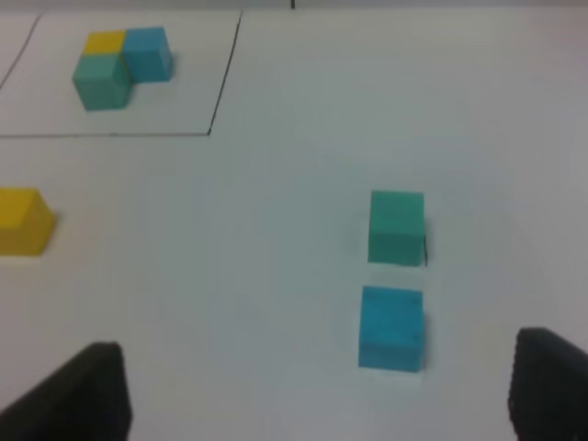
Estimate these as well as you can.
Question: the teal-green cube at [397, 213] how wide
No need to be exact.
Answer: It's about 4cm across.

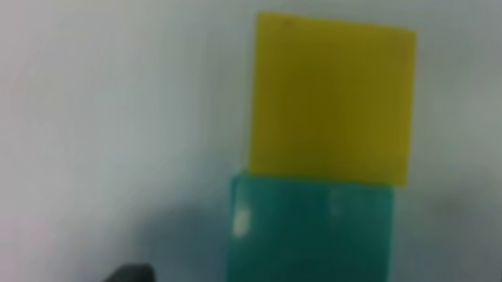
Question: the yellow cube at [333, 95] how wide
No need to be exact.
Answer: It's about 4cm across.

